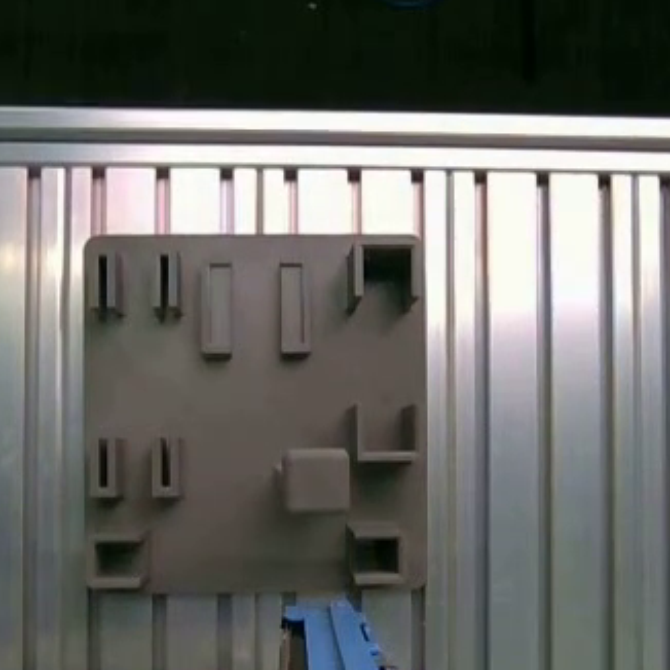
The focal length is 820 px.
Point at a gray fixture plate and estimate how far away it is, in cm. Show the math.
Position in the image: (235, 364)
Edge pixels: (255, 237), (255, 590)
Size in the image = 590 - 237 = 353 px
Physical size ~ 21.4 cm
Distance from the camera = focal length * physical size / size in the image = 820 * 21.4 / 353 = 49.7 cm
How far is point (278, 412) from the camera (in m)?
0.490
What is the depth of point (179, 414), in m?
0.488
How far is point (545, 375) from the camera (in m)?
0.510
